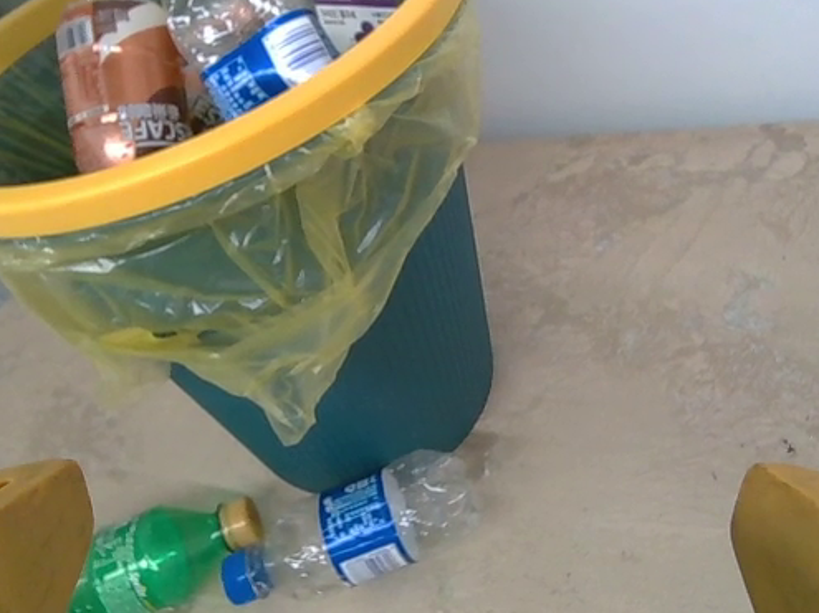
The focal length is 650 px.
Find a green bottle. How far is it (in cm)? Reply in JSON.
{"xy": [146, 574], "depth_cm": 38.3}
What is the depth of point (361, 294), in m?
0.264
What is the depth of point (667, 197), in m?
0.558
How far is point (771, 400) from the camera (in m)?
0.410
